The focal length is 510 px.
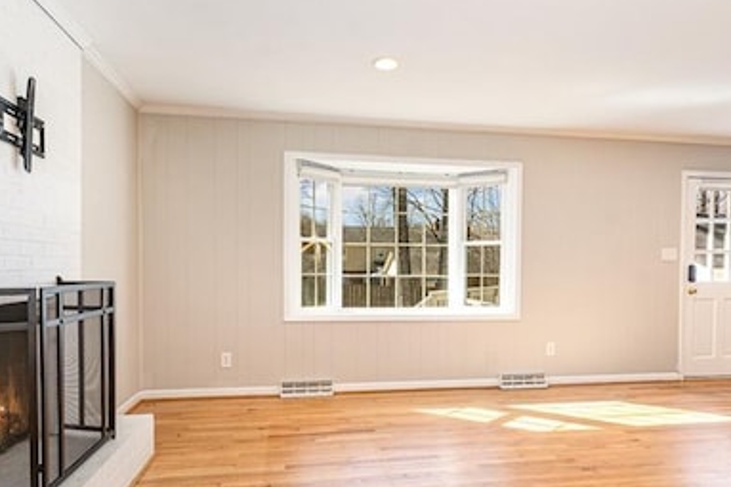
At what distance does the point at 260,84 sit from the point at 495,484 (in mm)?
2932

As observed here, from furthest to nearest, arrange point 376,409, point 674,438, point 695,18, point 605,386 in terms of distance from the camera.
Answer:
point 605,386
point 376,409
point 674,438
point 695,18

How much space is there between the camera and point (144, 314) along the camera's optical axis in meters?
4.13

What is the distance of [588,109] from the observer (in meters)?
4.10

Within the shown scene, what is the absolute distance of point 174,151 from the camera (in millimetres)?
4205

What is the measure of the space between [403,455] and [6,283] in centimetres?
216

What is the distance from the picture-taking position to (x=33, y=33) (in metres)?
2.45

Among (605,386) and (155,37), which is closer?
(155,37)

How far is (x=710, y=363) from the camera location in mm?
4873

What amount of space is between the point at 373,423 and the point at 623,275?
2.90m

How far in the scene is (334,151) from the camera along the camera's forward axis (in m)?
4.40

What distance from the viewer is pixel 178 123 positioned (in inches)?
166

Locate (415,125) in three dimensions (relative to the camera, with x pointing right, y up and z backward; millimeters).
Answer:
(442, 1022, -4509)

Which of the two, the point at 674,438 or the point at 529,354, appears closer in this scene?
the point at 674,438

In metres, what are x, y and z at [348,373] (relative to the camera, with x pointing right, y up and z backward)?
(-0.14, -1.14, -4.36)

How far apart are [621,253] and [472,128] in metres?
1.87

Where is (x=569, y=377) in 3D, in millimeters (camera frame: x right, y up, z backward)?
(1942, -1278, -4690)

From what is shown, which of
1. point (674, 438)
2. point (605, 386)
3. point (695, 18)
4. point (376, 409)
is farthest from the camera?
point (605, 386)

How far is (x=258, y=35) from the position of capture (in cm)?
285

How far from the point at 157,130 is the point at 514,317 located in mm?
3461

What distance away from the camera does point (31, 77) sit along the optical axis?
2.41m

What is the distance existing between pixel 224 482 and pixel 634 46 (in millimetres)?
3272

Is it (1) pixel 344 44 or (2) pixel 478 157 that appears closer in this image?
(1) pixel 344 44
